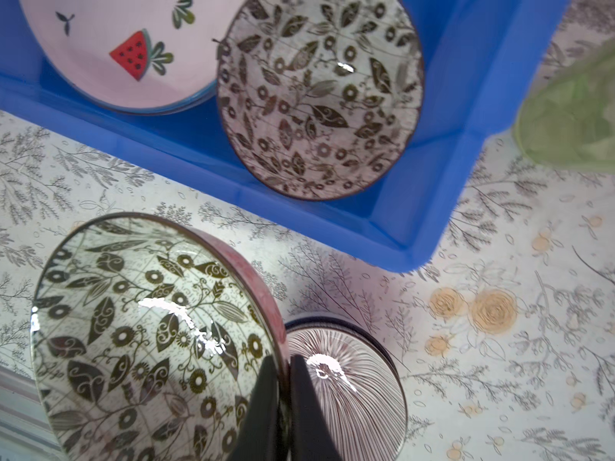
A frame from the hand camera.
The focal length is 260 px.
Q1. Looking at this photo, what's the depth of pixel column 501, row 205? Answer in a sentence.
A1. It's about 23 cm away.

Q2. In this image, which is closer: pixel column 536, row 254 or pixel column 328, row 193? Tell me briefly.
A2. Pixel column 328, row 193, by the look of it.

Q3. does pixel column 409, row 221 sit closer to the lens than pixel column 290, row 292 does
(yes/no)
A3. yes

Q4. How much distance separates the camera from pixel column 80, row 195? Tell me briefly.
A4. Roughly 24 cm from the viewpoint.

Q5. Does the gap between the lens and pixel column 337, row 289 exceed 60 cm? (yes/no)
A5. no

